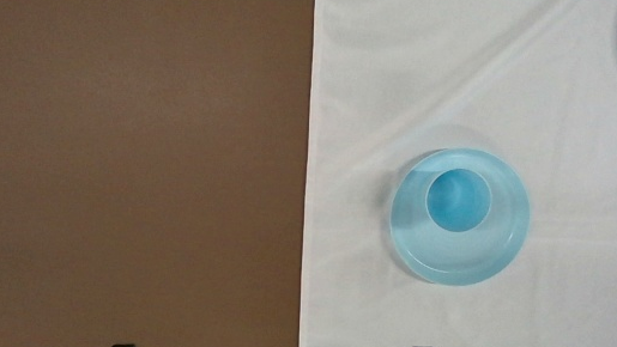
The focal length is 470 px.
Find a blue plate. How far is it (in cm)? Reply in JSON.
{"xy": [460, 215], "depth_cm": 59.9}
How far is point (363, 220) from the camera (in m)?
0.628
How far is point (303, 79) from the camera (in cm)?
60.3
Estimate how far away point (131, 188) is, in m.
0.621
